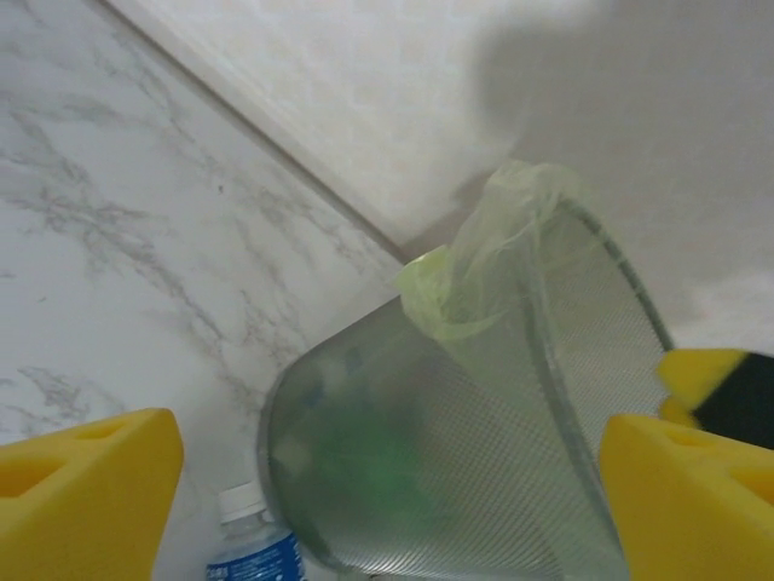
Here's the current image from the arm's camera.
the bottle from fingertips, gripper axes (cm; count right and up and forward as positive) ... [-9, -23, 12]
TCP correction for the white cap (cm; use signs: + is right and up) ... [-11, -22]
